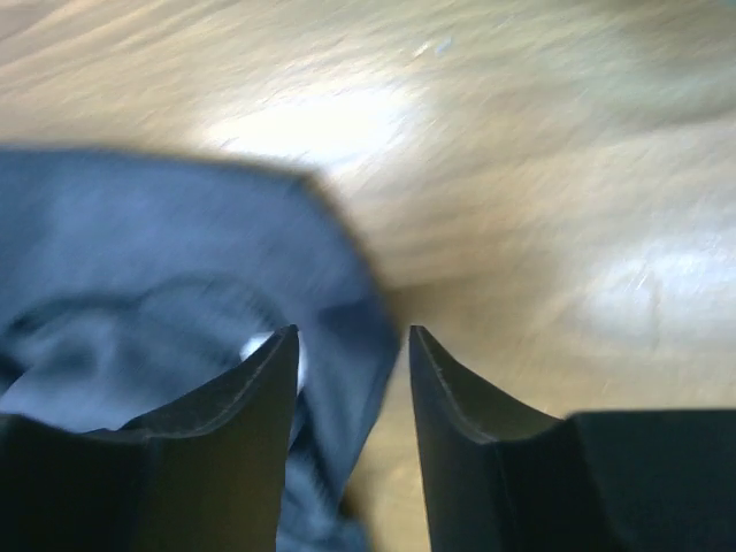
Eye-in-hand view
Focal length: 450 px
Q1. How far back from the lens is the spot at (x=93, y=181)?
A1. 184 millimetres

Q2. closer to camera: the spot at (x=280, y=482) or the spot at (x=679, y=247)?
A2. the spot at (x=280, y=482)

Q3. What is the distance between the camera and the spot at (x=487, y=73)?
A3. 137 millimetres

Q4. How much distance separates the camera from the spot at (x=331, y=179)?
A4. 161 millimetres

Q5. Distance of the spot at (x=372, y=349) from the lens?
A5. 173 millimetres

Q6. What depth does the camera see the spot at (x=232, y=271) at?
A6. 178 millimetres

Q7. Estimate the distance that separates the spot at (x=679, y=247) and the spot at (x=232, y=271).
A7. 155 millimetres

